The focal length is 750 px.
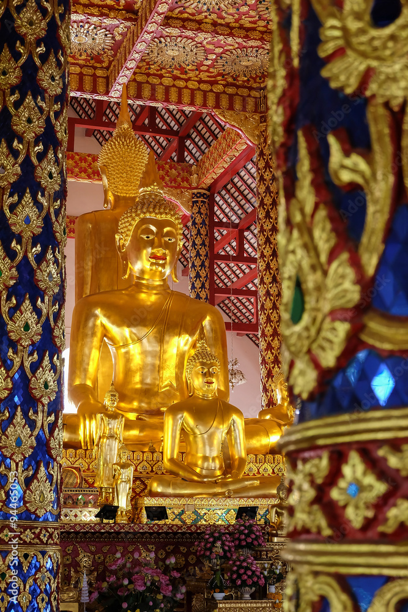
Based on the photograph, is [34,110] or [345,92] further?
[34,110]

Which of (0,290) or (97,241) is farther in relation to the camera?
(97,241)

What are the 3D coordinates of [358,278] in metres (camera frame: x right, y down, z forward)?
(0.10, -0.02, 0.48)

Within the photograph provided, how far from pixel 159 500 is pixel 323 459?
3982 millimetres

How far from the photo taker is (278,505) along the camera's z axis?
395 centimetres

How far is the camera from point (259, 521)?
448 centimetres

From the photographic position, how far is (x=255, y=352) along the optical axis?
53.6ft

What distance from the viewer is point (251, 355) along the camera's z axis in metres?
16.2

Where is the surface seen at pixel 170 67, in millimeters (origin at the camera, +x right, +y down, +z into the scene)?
(-331, -2353, 7375)

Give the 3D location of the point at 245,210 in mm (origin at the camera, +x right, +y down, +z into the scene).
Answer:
(695, -1588, 12500)

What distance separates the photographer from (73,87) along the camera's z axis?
7.21 meters

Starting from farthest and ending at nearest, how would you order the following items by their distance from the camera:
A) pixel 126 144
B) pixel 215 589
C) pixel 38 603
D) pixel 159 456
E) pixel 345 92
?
pixel 126 144 → pixel 159 456 → pixel 215 589 → pixel 38 603 → pixel 345 92

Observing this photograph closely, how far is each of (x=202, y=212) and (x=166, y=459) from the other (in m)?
5.82

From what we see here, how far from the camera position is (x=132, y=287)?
576cm

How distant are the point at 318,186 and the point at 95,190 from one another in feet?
43.8

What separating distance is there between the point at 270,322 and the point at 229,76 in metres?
2.50

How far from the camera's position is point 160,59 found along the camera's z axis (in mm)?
7305

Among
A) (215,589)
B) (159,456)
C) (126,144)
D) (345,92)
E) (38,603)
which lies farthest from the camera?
(126,144)

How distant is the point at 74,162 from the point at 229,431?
19.1ft

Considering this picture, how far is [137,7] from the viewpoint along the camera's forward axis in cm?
640

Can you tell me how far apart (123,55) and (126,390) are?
3.10m

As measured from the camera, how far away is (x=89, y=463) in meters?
4.77

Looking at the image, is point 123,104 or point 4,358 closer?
point 4,358
